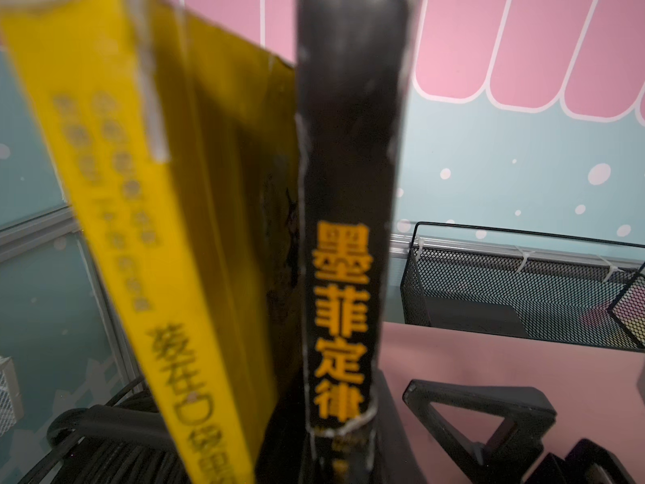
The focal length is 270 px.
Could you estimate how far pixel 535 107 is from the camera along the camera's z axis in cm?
36.2

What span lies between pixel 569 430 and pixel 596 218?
380 mm

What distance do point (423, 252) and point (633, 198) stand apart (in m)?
0.346

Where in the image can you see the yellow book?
(117,218)

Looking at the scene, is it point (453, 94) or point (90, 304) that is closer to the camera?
point (453, 94)

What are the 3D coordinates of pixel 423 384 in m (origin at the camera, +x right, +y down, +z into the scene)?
(0.060, 0.078, 0.158)

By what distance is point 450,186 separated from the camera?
1.374ft

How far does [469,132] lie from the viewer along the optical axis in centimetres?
38.5

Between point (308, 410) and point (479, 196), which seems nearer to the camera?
point (308, 410)

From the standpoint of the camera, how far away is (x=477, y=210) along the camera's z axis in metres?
0.431

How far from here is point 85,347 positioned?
0.528 metres

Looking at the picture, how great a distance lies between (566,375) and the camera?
0.245 m

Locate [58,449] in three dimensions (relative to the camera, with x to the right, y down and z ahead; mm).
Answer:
(-266, 196, 297)

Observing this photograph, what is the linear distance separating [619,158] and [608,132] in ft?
0.150

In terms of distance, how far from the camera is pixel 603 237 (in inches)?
16.82

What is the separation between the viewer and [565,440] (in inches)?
7.75

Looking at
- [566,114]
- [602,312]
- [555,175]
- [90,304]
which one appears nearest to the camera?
[566,114]

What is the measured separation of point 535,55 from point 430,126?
6.02 inches
